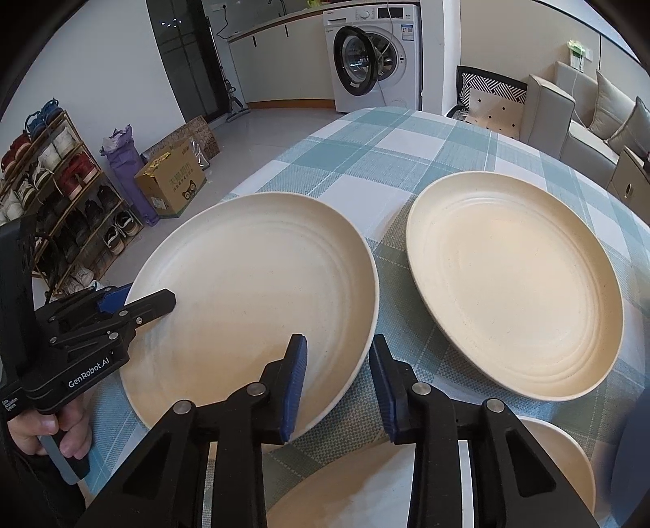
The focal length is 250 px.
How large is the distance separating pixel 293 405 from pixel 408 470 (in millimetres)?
67

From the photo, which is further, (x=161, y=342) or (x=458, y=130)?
(x=458, y=130)

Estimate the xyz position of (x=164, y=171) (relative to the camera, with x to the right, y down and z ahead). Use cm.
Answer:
(-80.5, -51.4, 87.6)

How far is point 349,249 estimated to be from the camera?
161 millimetres

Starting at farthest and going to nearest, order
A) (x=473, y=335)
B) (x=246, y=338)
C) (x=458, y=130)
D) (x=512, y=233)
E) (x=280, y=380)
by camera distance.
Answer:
(x=458, y=130) > (x=512, y=233) > (x=246, y=338) > (x=473, y=335) > (x=280, y=380)

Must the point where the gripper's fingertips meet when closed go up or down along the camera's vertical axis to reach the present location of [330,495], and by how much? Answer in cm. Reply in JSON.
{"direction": "down", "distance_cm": 6.3}

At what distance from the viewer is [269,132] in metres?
1.502

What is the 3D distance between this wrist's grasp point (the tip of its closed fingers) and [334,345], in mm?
10

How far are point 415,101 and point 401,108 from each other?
116.4cm

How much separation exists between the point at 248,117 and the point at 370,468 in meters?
2.523

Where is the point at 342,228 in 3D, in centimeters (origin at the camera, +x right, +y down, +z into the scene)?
(0.4, -3.5, 16.6)

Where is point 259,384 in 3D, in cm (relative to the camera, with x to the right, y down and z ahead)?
(-2.7, 3.6, 7.9)

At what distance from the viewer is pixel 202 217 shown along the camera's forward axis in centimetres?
19.7

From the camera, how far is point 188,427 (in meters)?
0.056

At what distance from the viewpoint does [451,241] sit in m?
0.169

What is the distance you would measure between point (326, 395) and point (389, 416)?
4.8cm

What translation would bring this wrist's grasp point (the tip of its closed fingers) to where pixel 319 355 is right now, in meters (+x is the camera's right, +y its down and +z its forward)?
(-0.011, 0.006, 0.009)

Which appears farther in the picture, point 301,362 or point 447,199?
point 447,199

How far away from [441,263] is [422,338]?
2.12 inches

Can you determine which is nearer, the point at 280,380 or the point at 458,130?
the point at 280,380

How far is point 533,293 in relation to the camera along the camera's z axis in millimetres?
142

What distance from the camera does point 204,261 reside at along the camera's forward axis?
19.0 cm

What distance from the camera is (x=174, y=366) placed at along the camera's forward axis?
0.465ft

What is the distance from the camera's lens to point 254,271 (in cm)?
18.0

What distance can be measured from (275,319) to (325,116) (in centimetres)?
185.5

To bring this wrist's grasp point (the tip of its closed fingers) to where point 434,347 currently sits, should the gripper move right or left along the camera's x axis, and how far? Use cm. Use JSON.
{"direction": "right", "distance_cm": 5.7}

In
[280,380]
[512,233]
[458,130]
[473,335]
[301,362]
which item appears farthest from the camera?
[458,130]
